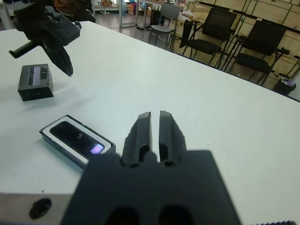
the lid at pixel (35, 81) depth value - 28.7 centimeters
depth offset the spot at pixel (100, 77) relative to the box at pixel (75, 141) - 18.7 centimeters
line length the box at pixel (75, 141) to the lid at pixel (35, 81) - 19.2 centimeters
camera-to-spot at pixel (180, 58) distance - 61.9 centimeters
depth reading for the spot at pixel (128, 80) - 40.6 centimeters
the spot at pixel (114, 138) range from camera - 24.8 centimeters
the spot at pixel (225, 65) depth estimate - 239.5 centimeters
far object the spot at pixel (50, 73) vs the spot at pixel (85, 138) - the spot at pixel (50, 73)
